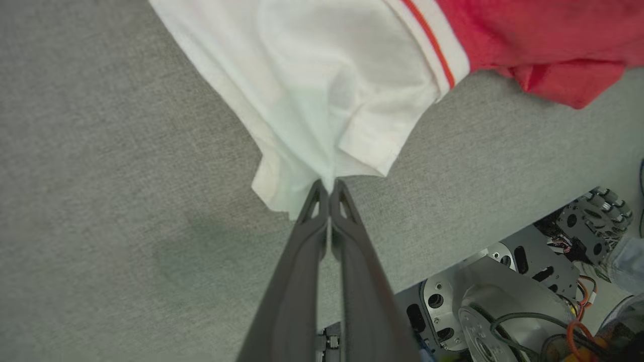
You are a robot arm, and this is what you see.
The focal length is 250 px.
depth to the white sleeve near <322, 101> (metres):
0.109
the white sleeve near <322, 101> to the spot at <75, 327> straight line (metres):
0.185
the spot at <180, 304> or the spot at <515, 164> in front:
spot at <180, 304>
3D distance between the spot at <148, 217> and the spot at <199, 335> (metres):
0.081
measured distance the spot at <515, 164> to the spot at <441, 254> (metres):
0.079
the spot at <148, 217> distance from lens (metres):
0.124
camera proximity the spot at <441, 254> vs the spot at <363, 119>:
spot at <363, 119>
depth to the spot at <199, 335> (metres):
0.147
